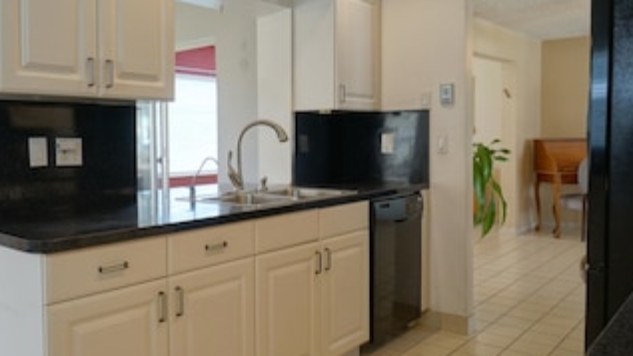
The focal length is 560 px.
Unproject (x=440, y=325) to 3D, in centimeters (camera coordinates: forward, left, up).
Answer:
(367, -75, -91)

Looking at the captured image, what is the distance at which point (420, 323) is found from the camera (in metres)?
3.72

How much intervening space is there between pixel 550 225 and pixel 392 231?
16.6 feet

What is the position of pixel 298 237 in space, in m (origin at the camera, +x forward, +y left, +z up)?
(2.55, 0.09, -0.26)

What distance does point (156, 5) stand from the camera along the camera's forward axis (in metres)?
2.20

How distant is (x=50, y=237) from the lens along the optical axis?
1616mm

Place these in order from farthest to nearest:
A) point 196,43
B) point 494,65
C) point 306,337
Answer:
1. point 494,65
2. point 196,43
3. point 306,337

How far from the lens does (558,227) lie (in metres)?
7.06

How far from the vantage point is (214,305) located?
212 centimetres

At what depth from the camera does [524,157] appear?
7.34 m

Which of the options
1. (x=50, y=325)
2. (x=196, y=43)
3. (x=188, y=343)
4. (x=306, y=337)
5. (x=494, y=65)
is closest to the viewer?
(x=50, y=325)

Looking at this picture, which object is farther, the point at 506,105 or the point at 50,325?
the point at 506,105

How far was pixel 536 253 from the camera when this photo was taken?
20.1 feet

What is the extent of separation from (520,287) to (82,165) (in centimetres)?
369

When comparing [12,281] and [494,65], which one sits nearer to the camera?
[12,281]

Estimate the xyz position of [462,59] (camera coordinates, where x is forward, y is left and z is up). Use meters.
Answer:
(3.50, -0.85, 0.71)

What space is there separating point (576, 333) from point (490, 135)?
3.64 m

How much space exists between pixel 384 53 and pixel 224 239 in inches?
82.4

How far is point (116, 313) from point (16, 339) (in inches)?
12.6

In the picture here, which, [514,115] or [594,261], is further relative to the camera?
[514,115]

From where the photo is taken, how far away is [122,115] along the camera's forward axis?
2.48 metres

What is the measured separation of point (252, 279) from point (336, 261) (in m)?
0.62

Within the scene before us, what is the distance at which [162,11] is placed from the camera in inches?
87.5
